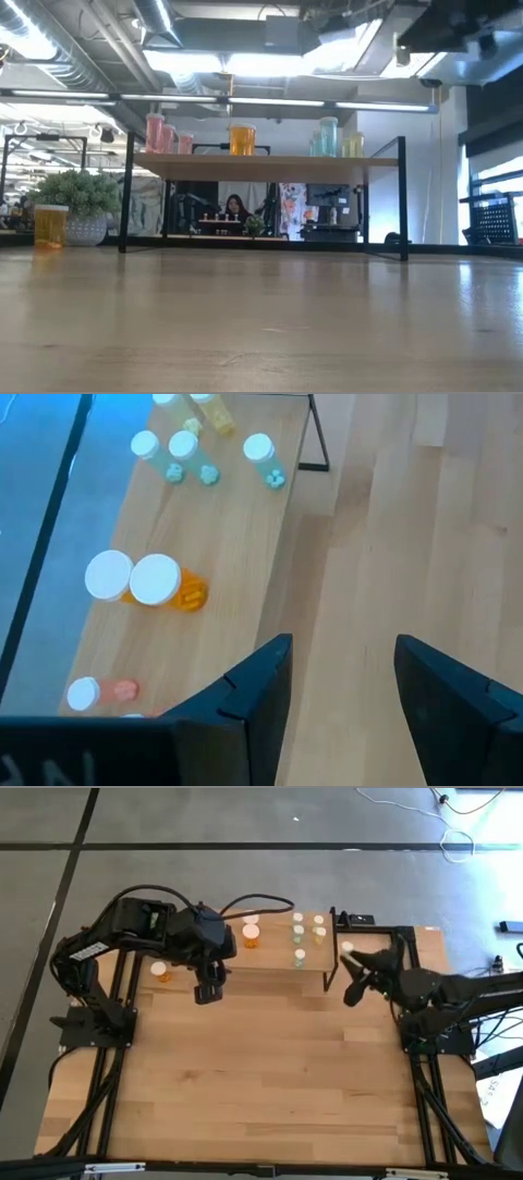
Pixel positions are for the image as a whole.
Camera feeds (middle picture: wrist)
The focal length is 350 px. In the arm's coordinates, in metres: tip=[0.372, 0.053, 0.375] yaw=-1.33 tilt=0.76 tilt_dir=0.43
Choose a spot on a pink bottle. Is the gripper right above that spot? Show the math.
Pink bottle: pixel (100, 690)
Where the gripper would land: (374, 719)
Gap right in the image ≈ -0.233 m
Gap up in the image ≈ 0.016 m
Image right, in the arm's axes = (cos(yaw), sin(yaw)) = (cos(-1.33), sin(-1.33)) = (0.238, -0.971)
Image up, in the arm's axes = (-sin(yaw), cos(yaw)) = (0.971, 0.238)
Move = gap right × image right + gap up × image up = -0.233 × (0.238, -0.971) + 0.016 × (0.971, 0.238) = (-0.040, 0.230) m
Goal = tip + move = (0.372, 0.053) + (-0.040, 0.230) = (0.332, 0.283) m
Length of the move = √((-0.040)² + 0.230²) = 0.233 m
Lined up (within 0.02 m)? 0.233 ≥ 0.02, so no
